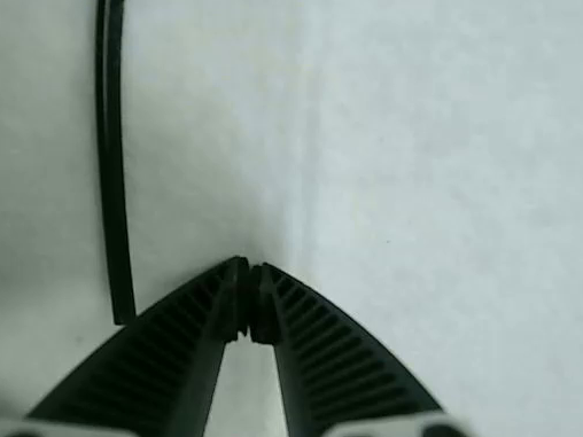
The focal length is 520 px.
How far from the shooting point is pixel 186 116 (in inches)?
4.25

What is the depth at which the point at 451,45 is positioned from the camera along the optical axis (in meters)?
0.109

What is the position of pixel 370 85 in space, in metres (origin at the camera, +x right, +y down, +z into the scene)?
(0.017, -0.028, 0.110)

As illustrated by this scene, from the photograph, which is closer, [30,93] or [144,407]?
[144,407]

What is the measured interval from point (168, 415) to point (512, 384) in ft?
0.341

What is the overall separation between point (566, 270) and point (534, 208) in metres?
0.021

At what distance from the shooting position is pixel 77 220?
114 mm

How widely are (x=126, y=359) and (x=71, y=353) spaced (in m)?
0.044

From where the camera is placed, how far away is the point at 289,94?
0.108 metres

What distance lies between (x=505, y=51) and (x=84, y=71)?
0.287 feet

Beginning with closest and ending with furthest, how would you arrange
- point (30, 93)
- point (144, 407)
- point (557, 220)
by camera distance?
point (144, 407)
point (30, 93)
point (557, 220)

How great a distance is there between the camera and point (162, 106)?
0.107m

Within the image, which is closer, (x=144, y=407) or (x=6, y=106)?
(x=144, y=407)

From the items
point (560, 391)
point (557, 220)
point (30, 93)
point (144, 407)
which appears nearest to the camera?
point (144, 407)

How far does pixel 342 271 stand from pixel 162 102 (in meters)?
0.057

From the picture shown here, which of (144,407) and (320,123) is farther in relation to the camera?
(320,123)

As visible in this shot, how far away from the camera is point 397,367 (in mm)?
92

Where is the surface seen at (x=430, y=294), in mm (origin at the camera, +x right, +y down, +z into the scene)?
(35, 19, 131)

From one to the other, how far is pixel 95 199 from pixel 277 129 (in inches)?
1.68

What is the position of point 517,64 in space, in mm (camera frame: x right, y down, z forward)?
(48, -33, 112)

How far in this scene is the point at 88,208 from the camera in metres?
0.114

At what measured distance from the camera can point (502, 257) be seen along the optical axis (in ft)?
0.424

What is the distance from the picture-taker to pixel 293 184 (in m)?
0.116
